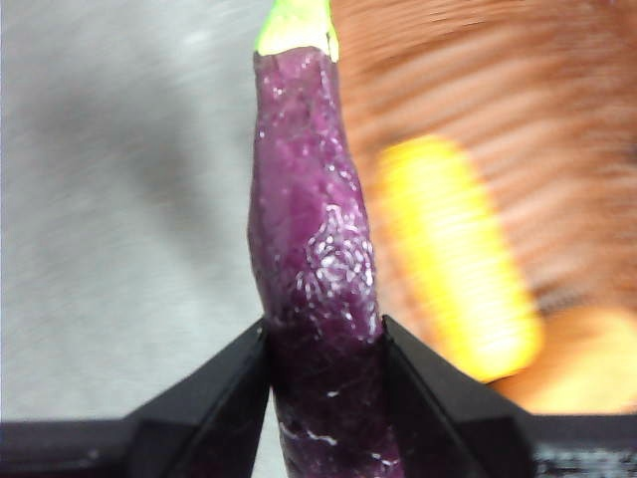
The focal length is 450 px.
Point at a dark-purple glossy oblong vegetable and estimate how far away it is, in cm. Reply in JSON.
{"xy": [314, 220], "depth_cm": 10.4}
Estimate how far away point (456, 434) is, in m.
0.07
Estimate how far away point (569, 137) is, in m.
0.31
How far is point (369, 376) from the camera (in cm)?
11.2
